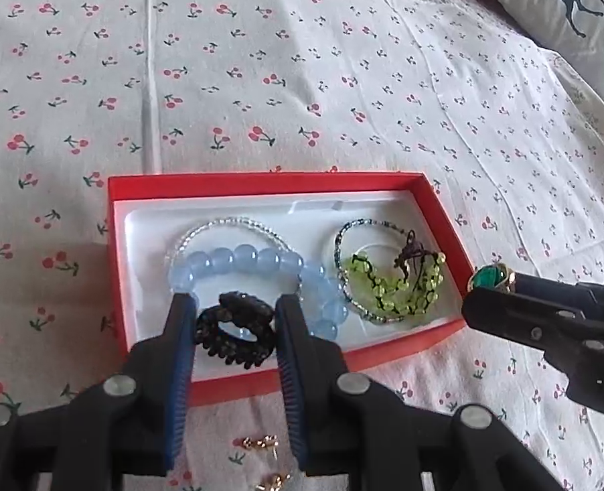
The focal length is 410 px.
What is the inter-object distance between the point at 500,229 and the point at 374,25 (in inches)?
9.89

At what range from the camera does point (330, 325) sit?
18.0cm

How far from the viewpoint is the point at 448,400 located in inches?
8.93

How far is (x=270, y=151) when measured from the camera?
0.266m

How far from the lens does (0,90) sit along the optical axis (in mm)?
213

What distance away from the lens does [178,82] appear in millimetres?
278

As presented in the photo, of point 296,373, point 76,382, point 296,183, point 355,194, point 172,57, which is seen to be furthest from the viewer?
point 172,57

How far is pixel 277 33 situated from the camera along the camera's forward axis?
329 millimetres

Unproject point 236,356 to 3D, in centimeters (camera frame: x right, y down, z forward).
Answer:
(-1.8, 3.3, 11.7)

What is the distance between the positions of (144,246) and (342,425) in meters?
0.124

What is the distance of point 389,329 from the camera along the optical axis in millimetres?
200

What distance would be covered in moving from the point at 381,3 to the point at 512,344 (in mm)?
404

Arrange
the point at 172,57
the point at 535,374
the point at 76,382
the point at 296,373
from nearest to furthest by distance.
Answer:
the point at 296,373
the point at 76,382
the point at 535,374
the point at 172,57

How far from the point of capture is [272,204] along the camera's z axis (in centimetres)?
20.1

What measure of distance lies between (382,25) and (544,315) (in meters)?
0.379

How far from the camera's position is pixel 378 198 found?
23.2 cm

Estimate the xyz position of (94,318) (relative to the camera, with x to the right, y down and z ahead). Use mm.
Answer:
(-97, 37, 175)

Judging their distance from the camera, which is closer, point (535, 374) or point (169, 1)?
point (535, 374)

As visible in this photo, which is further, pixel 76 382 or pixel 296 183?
pixel 296 183

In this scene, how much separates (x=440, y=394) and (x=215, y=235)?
161mm

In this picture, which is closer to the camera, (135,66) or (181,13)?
(135,66)

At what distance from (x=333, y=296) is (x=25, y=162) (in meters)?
0.187

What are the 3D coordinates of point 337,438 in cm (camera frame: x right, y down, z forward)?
(0.8, 3.7, 7.3)
